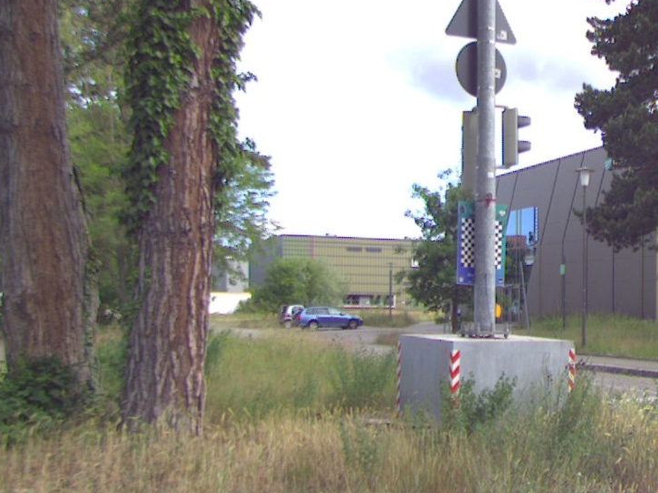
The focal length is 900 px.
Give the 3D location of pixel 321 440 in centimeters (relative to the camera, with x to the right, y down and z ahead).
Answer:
(-4, 151, 732)

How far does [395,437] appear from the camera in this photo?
7.14 meters

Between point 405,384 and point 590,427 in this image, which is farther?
point 405,384

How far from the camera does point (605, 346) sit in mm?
25268

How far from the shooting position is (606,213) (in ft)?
104

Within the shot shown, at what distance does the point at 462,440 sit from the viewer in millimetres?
6927

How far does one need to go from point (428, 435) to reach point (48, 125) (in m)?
4.14

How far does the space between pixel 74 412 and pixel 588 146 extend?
4517 centimetres

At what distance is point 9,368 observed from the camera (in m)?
8.21

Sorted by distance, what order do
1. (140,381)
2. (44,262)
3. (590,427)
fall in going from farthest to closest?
(44,262), (140,381), (590,427)

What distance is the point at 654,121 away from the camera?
2855cm

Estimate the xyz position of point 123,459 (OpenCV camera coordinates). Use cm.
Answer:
(-147, 152, 694)

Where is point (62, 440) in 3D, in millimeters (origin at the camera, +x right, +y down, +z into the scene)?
(-2041, 1486, 7538)

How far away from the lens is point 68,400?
28.1 ft

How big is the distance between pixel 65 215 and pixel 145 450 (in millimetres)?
2398

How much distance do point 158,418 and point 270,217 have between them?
1244 inches

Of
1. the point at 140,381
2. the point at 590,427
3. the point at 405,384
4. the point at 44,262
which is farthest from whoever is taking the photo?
the point at 405,384

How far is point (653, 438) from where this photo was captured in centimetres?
700

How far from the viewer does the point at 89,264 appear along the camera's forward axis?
875cm

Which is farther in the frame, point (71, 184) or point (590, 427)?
point (71, 184)

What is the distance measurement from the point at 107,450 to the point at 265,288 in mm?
60969

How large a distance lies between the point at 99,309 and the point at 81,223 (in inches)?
31.9

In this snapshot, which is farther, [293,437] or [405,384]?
[405,384]
